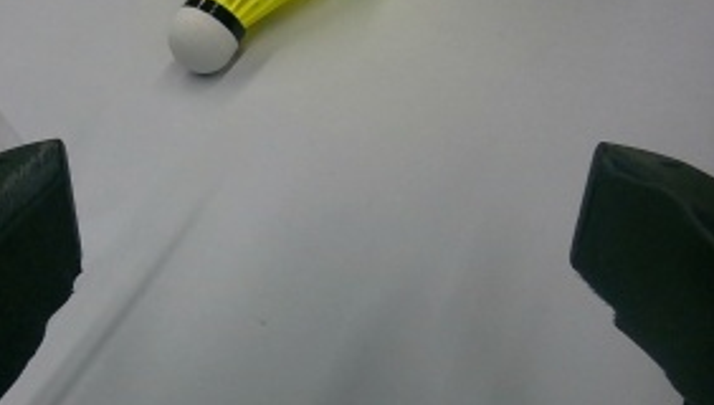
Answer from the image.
How far back from the lens is the spot at pixel [302, 49]? The distance between the lens and the spot at pixel [302, 49] is 22.0 centimeters.
Please report the distance between the lens and the spot at pixel [127, 218]. From where the picture was taken, the spot at pixel [127, 218] is about 17.6 centimeters away.
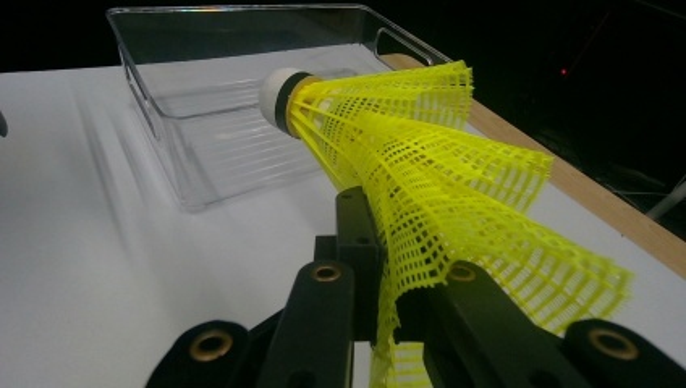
How far back from the lens is the spot at pixel [274, 214]? The distance between the lens and the spot at pixel [274, 214] is 25.8 centimeters.
Please report the distance between the lens and the spot at pixel [256, 23]. From where the picture was taken, the spot at pixel [256, 23] is about 35.3 centimeters away.
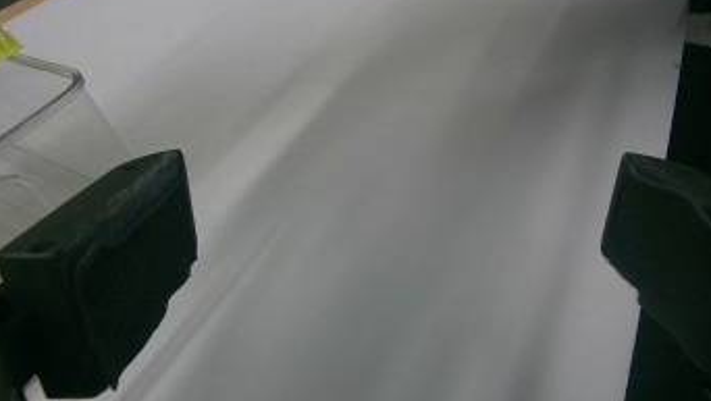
How far back from the lens is the spot at pixel [676, 63]? The distance between the lens and the spot at pixel [676, 63] is 22.7 centimeters.
Please report the distance between the lens and the spot at pixel [229, 264]. From where the picture was taken, the spot at pixel [229, 264] is about 18.7 centimeters away.
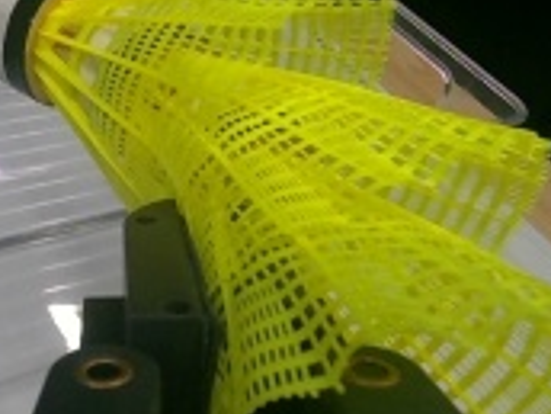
How far back from the lens is the spot at pixel [539, 210]? The distance between the lens and the spot at pixel [539, 210] is 42.3 centimeters.
Please report the distance between the lens and the spot at pixel [148, 361]. From where the picture was taken, the spot at pixel [148, 361] is about 7.1 centimeters away.
